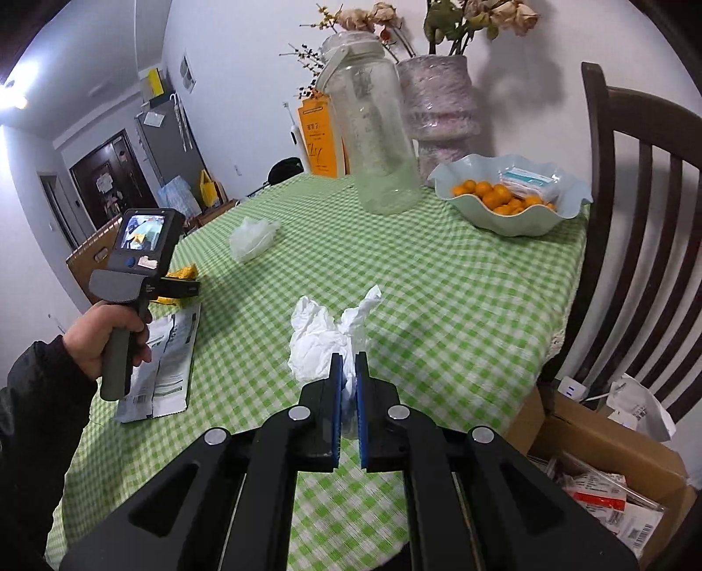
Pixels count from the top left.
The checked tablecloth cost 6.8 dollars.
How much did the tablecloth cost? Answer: The tablecloth cost 6.8 dollars.
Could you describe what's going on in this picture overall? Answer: A table with a green and white checked cloth holds a clear jar, a vase of dried flowers, a bowl of small orange fruit and some crumpled white material. On the left, a hand holds a dark handheld device with a lit screen, while black gripper jaws reach in from the bottom. A dark wooden chair and an open cardboard box are on the right.
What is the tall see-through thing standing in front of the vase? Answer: It is a large clear jar.
Which is farther out, the white packet at column 169, row 360 or the plastic bag at column 252, row 235? Answer in a sentence. Answer: Of the white packet at column 169, row 360 and the plastic bag at column 252, row 235, the one with the larger depth is the plastic bag.
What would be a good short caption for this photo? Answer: Gripper reaching over a checkered tablecloth
What's the depth of the surface at column 265, row 246 in this frame? Answer in a sentence. Answer: The surface at column 265, row 246 sits 41.1 cm from the camera.
